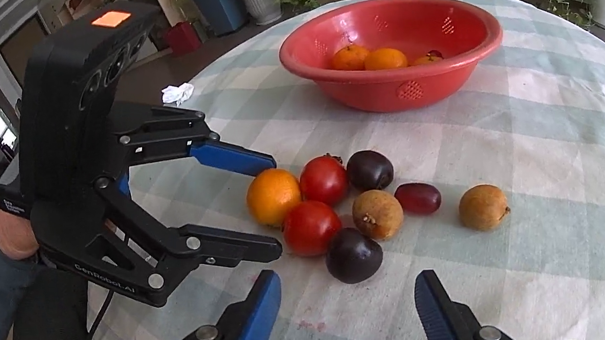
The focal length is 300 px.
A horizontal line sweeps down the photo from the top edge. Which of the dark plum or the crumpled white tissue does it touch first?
the crumpled white tissue

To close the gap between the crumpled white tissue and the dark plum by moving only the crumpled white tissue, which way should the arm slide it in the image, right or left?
right

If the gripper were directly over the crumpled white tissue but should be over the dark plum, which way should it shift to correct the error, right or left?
right

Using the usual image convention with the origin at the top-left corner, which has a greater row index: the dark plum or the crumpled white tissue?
the dark plum

